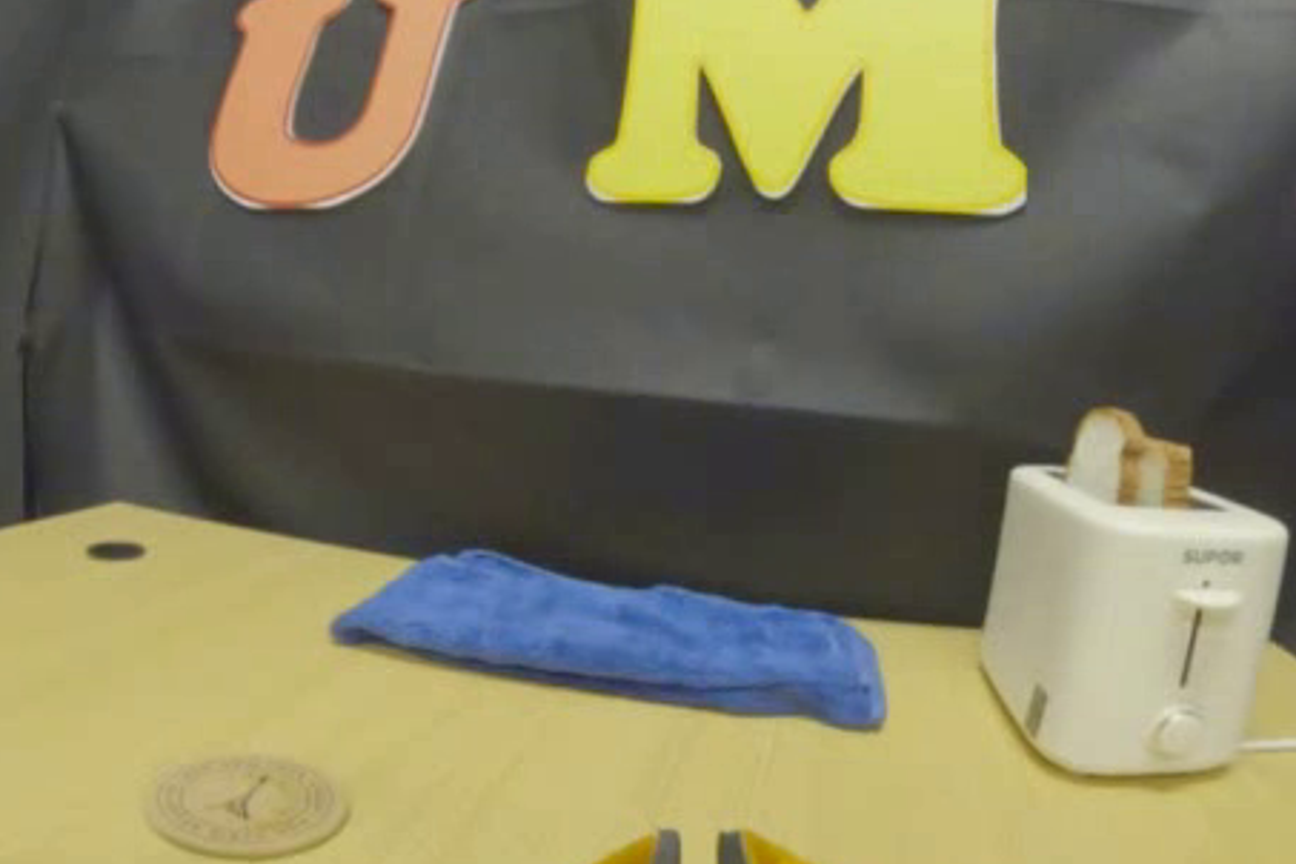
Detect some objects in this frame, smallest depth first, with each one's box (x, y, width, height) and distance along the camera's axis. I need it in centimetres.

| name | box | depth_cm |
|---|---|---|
| round wooden coaster | [146, 755, 200, 103] | 33.5 |
| white toaster | [981, 466, 306, 309] | 43.0 |
| bread slice | [1067, 406, 126, 100] | 53.2 |
| blue towel | [332, 549, 552, 181] | 61.2 |

